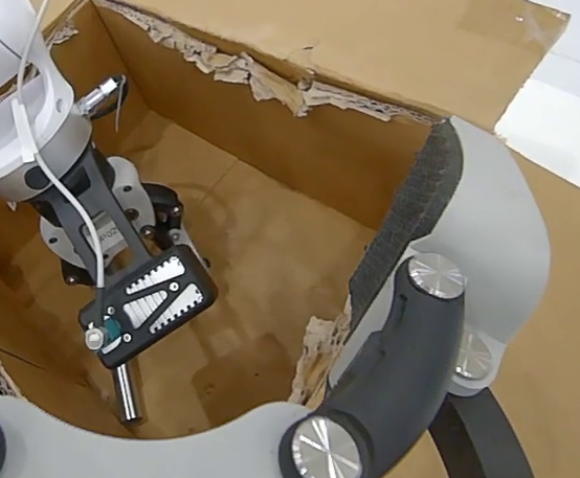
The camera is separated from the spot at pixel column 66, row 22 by 35.4 centimeters.
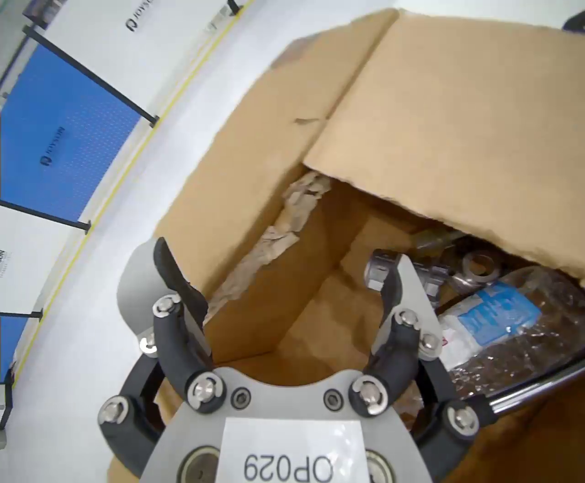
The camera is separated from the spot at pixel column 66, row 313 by 205.0 centimeters.
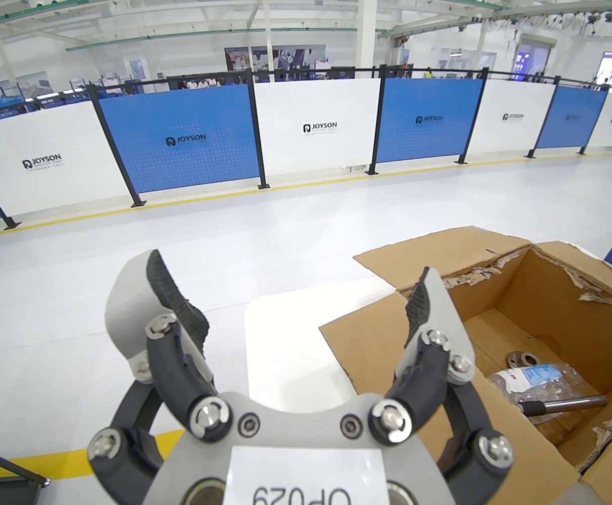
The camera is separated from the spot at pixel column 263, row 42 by 695.8 centimeters.
